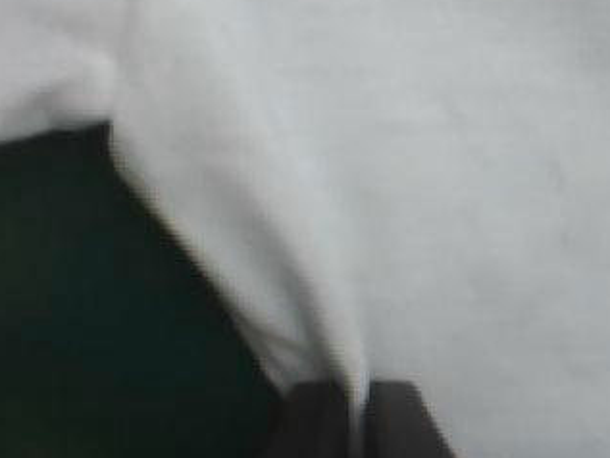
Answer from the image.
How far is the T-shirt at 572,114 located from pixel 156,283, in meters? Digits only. 0.058
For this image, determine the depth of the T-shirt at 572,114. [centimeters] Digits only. 12.1
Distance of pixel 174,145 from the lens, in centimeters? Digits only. 11.8
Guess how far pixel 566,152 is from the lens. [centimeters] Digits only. 12.2
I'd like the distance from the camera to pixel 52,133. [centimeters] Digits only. 12.0
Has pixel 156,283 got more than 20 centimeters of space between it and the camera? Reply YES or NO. NO
